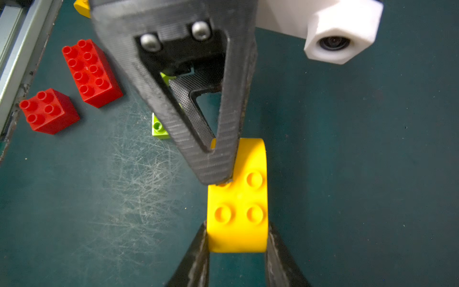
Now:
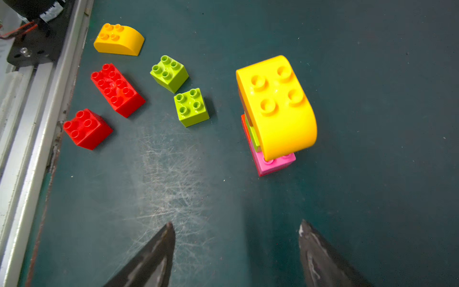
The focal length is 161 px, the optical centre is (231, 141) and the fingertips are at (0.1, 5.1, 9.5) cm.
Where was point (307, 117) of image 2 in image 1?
[260, 234]
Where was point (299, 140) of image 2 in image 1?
[249, 246]
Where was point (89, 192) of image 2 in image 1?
[43, 182]
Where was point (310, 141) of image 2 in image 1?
[260, 248]
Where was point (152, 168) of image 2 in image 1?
[114, 174]
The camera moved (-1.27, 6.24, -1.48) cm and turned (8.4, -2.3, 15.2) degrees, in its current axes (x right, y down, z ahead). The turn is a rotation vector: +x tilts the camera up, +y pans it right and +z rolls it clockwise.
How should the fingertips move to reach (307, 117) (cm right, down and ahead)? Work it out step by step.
Same point in image 1: (260, 234)
Lens distortion: small
Corrected for the turn = (260, 234) rotated by (-8.4, 2.3, -15.2) degrees = (299, 256)
Disparity in y = 256 - 117 = 139 px
Pixels from centre = 256 - 141 = 115 px
Depth = (focal length * move down - pixels from centre * move ahead) / disparity = (161 * 6.24 - 115 * (-1.48)) / 139 = (1004.64 - (-170.2)) / 139 = 1174.84 / 139 = 8.5 cm
Right of the camera = (x - centre x) * depth / focal length = (307 - 231) * 8.5 / 161 = 4.0 cm
Down from the camera = (y - centre y) * depth / focal length = (117 - 141) * 8.5 / 161 = -1.3 cm
From the fingertips = (right, down, depth) - fingertips = (4.0, -1.3, 8.5) - (0.1, 5.1, 9.5) = (3.9, -6.4, -1.0) cm
Is that point where the fingertips would close? no
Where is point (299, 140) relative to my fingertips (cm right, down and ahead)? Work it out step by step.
Same point in image 1: (249, 246)
Lens distortion: small
Corrected for the turn = (249, 246) rotated by (-8.4, 2.3, -15.2) degrees = (292, 274)
Disparity in y = 274 - 140 = 134 px
Pixels from centre = 274 - 141 = 133 px
Depth = (focal length * move down - pixels from centre * move ahead) / disparity = (161 * 6.24 - 133 * (-1.48)) / 134 = (1004.64 - (-196.84)) / 134 = 1201.48 / 134 = 9.0 cm
Right of the camera = (x - centre x) * depth / focal length = (299 - 231) * 9.0 / 161 = 3.8 cm
Down from the camera = (y - centre y) * depth / focal length = (140 - 141) * 9.0 / 161 = -0.1 cm
From the fingertips = (right, down, depth) - fingertips = (3.8, -0.1, 9.0) - (0.1, 5.1, 9.5) = (3.7, -5.2, -0.5) cm
Is that point where the fingertips would close? no
